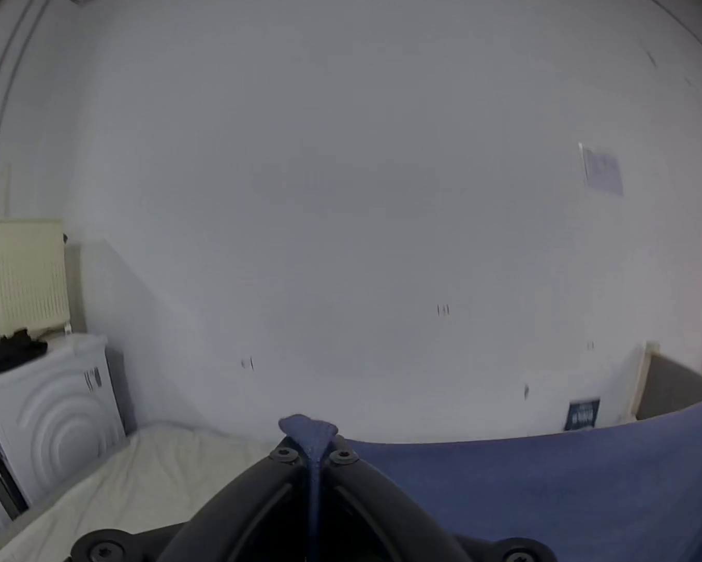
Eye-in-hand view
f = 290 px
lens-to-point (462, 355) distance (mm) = 893
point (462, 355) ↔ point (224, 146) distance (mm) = 1059
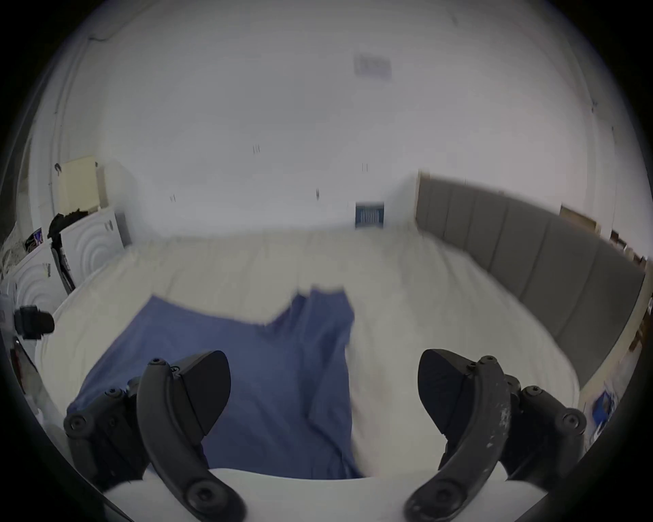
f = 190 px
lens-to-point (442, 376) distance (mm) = 66
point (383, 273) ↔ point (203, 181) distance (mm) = 1139
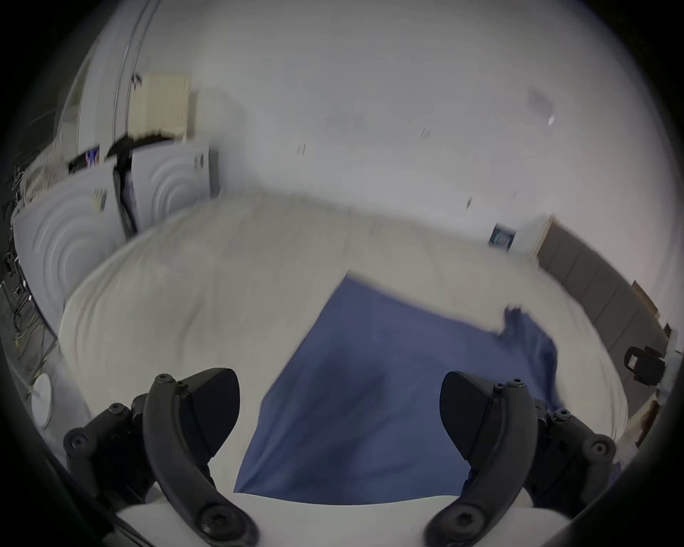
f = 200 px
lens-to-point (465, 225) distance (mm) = 1030
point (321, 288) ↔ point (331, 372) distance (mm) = 201
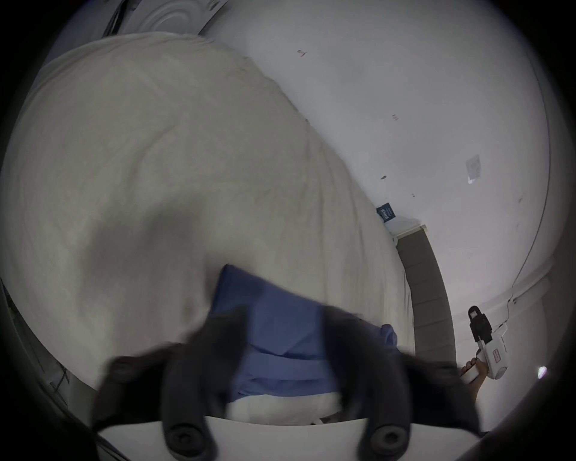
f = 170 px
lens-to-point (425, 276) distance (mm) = 925
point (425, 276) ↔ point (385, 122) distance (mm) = 1069
